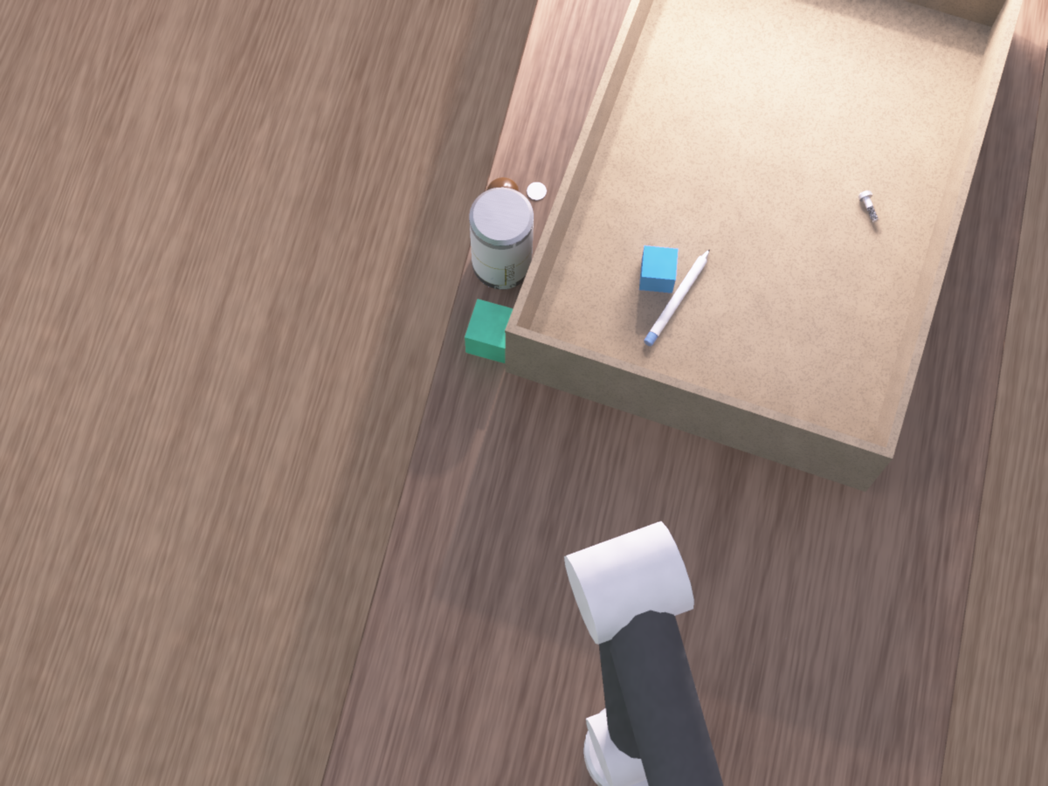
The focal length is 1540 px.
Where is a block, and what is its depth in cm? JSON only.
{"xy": [658, 269], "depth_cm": 165.1}
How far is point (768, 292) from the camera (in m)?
1.683
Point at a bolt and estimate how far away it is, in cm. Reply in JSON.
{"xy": [868, 204], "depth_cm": 170.7}
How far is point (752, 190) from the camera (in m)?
1.723
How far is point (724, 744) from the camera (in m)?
1.525
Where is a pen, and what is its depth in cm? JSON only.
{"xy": [676, 299], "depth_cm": 166.8}
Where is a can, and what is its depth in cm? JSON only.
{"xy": [501, 237], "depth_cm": 157.1}
